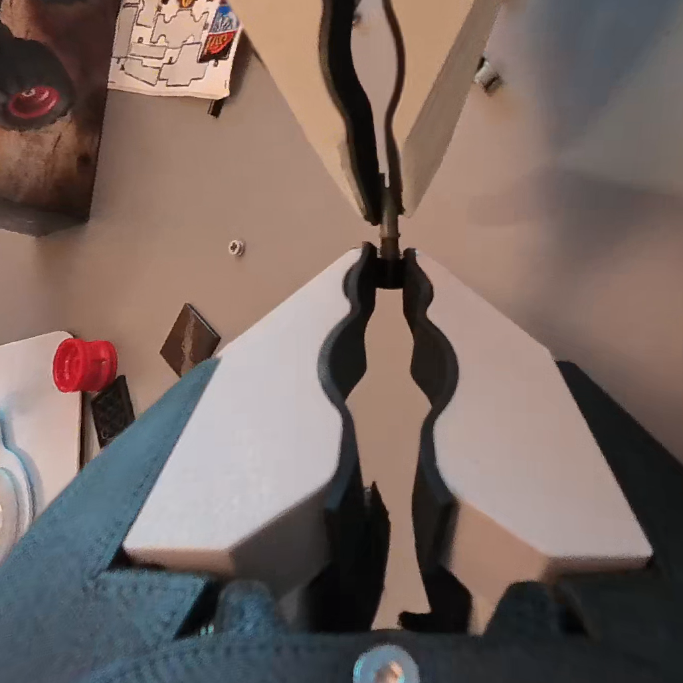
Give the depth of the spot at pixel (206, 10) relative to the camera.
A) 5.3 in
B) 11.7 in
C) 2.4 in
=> B
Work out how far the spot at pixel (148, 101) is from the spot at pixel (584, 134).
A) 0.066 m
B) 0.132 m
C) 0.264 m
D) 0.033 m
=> C
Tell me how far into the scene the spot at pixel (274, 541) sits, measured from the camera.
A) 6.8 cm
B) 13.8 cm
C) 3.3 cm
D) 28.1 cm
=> A
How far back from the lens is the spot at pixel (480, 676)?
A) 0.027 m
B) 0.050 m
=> B
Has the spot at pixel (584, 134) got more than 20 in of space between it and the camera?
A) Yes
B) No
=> B
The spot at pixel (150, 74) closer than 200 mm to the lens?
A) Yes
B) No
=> B
